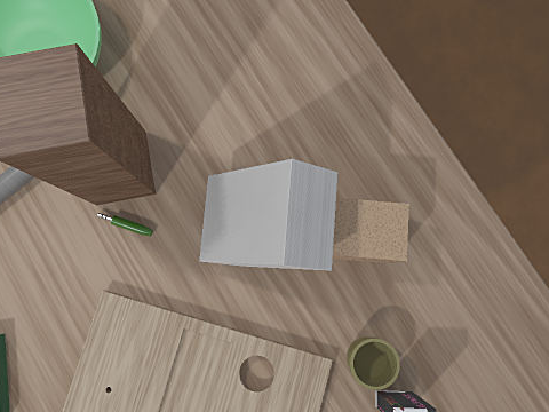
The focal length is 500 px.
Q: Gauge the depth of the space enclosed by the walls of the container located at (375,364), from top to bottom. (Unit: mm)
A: 25 millimetres
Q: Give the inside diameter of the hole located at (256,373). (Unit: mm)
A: 28 millimetres
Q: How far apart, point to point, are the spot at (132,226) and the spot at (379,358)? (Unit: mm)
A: 231 millimetres
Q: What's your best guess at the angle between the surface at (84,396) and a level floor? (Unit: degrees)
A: 0 deg
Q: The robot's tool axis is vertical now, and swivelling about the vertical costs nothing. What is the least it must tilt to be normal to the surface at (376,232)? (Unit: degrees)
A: 0 deg
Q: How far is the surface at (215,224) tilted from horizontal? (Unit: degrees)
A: 51 deg
